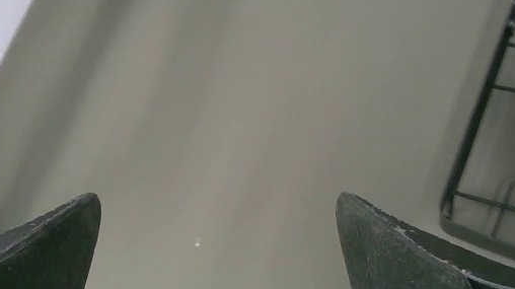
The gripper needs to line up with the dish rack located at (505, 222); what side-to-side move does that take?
right by 211 mm

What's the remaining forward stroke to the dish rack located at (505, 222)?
64 mm

